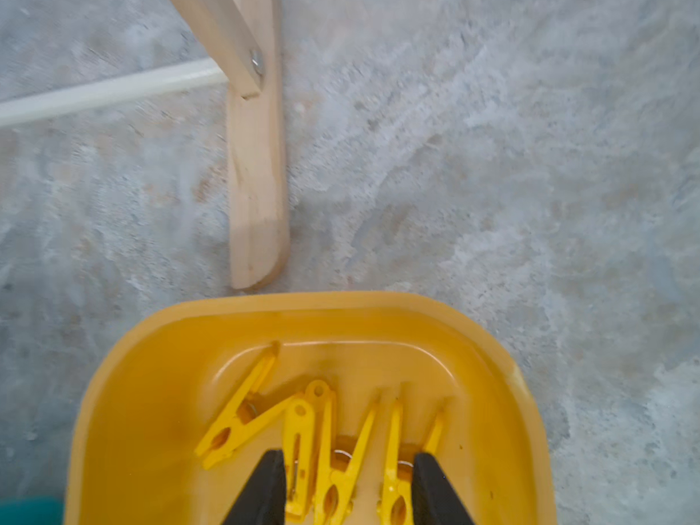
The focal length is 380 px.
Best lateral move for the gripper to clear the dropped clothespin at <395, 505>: left.
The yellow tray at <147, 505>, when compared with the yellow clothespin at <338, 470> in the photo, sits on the left.
